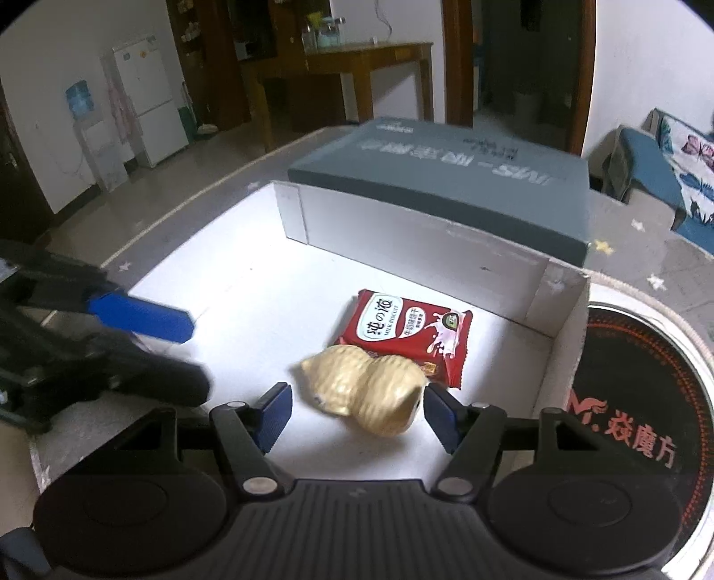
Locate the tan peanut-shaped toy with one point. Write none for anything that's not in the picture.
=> (371, 393)
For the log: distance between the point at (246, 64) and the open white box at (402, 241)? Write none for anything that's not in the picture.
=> 3.951 m
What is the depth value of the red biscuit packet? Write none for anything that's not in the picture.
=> 0.207 m
